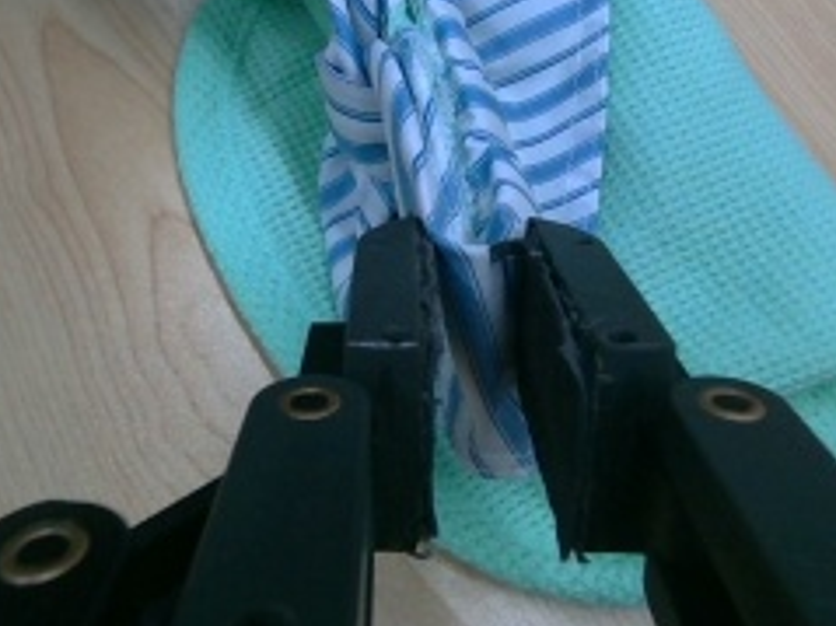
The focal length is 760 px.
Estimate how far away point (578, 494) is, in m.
0.072
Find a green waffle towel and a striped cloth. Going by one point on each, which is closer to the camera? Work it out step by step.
Green waffle towel: pixel (792, 309), depth ≈ 15.0 cm
Striped cloth: pixel (411, 12), depth ≈ 12.3 cm
Compare the depths: 12.3 < 15.0
Closer to the camera: striped cloth
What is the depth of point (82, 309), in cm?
14.6
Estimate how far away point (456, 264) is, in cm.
9.4
